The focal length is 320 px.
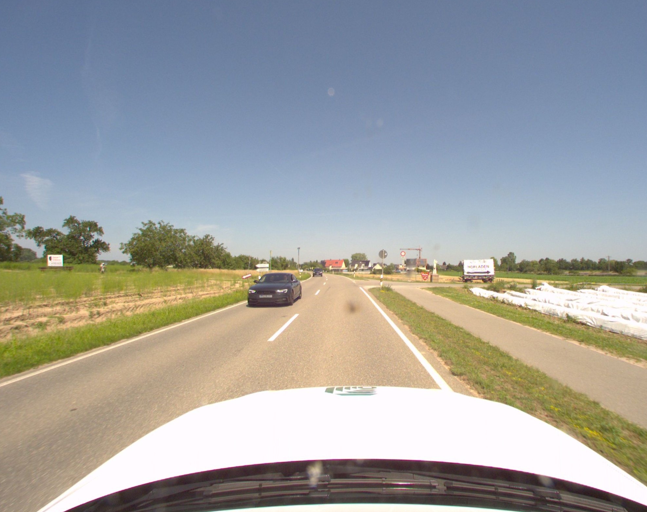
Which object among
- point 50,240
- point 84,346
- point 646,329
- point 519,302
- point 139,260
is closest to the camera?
point 84,346

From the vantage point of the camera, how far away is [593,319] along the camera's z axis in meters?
11.0

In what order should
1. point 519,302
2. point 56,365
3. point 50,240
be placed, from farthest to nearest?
1. point 50,240
2. point 519,302
3. point 56,365

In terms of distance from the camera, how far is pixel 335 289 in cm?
2203

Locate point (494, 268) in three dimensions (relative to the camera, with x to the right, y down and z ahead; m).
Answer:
(20.81, 1.43, 36.86)

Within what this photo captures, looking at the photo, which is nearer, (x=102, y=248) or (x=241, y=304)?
(x=241, y=304)

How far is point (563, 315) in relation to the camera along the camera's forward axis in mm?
11982

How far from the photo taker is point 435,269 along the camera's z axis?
38.9 meters

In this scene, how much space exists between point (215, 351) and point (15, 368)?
9.50ft

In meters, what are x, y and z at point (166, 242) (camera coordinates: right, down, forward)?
(-24.76, -2.02, 52.71)

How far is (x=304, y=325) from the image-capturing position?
8.64 metres

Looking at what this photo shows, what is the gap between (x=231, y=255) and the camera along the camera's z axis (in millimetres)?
72473

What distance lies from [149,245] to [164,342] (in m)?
48.1

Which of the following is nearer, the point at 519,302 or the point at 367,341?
the point at 367,341

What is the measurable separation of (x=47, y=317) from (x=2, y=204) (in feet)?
255

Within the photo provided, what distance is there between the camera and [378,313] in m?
10.4

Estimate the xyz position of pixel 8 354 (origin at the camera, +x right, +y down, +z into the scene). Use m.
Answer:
(-5.28, 1.65, 5.72)

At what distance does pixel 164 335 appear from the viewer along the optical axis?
7.69 meters

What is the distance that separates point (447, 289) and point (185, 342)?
22.3 metres

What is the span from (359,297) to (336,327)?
26.5 feet

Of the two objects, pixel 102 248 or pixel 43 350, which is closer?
pixel 43 350

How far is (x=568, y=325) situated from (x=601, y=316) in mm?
1440

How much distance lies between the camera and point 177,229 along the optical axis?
55.6 m
